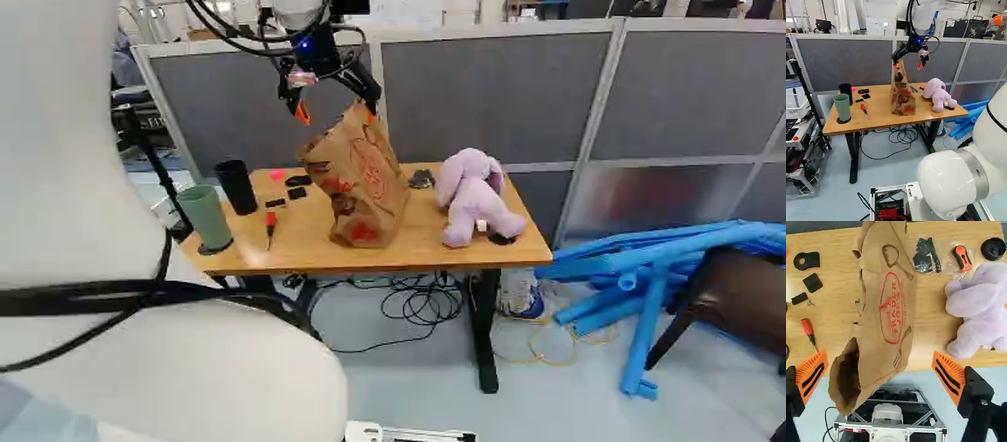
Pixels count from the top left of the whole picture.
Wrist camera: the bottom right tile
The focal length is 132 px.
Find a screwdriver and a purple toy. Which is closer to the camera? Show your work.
Screwdriver: at (809, 333), depth ≈ 51.0 cm
Purple toy: at (988, 306), depth ≈ 35.6 cm
Depths: 35.6 < 51.0
Closer: purple toy
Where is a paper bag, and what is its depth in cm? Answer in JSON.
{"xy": [883, 315], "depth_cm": 28.9}
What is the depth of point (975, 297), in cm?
36.2
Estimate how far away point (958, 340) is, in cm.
45.1
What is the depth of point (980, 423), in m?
0.089
